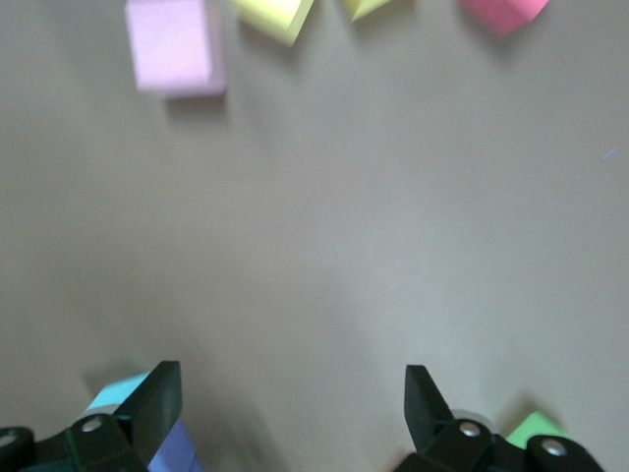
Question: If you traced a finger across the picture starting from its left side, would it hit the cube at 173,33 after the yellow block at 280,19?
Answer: No

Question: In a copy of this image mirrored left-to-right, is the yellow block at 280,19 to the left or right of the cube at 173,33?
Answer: Left

